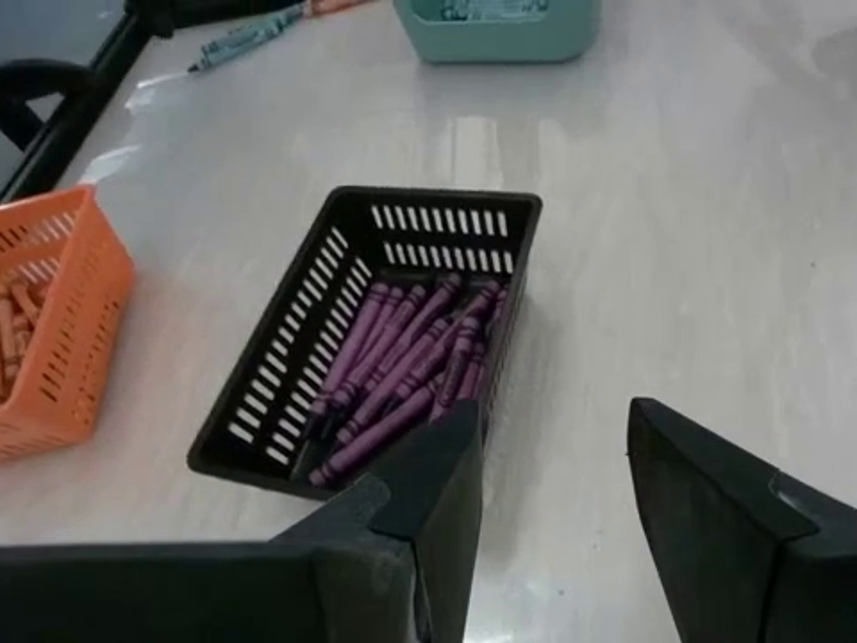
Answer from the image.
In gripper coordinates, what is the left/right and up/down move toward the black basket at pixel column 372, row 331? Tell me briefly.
Shift 3 inches to the left and 2 inches down.
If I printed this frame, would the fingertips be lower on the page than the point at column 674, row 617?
No.
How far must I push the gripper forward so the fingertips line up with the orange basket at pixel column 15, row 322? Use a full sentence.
To be level with the orange basket at pixel column 15, row 322, the gripper must still advance 9 inches.
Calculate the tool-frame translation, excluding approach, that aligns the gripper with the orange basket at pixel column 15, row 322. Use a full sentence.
The gripper should go 12 inches to the left and 2 inches down.
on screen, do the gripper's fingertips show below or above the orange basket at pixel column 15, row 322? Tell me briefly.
The gripper's fingertips appear below the orange basket at pixel column 15, row 322 in the photo.
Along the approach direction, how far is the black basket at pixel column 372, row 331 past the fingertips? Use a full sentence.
In the pointing direction, the distance still to close between the jaws and the black basket at pixel column 372, row 331 is 7 inches.
